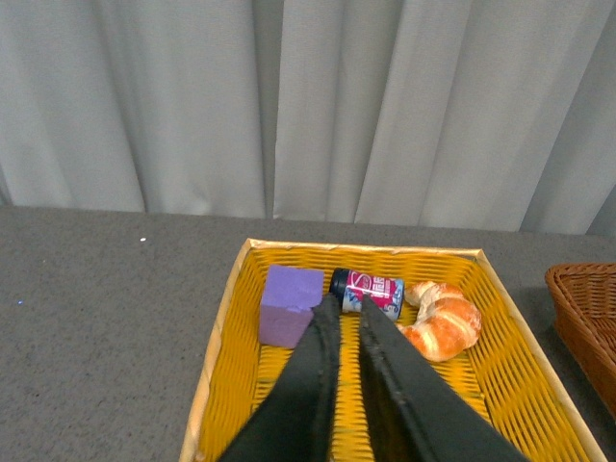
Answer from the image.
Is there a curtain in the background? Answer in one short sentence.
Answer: Yes, a pale grey curtain hangs in the background.
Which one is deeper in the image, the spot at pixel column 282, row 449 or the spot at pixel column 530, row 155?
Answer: The spot at pixel column 530, row 155
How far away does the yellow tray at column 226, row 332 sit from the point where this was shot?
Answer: 0.344 m
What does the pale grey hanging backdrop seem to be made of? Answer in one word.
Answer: Fabric
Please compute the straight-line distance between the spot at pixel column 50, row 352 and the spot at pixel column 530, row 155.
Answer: 0.630 m
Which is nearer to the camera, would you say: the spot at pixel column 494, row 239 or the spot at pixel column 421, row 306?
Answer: The spot at pixel column 421, row 306
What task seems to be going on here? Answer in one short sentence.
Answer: A gripper seems to be picking up or placing items in a tray.
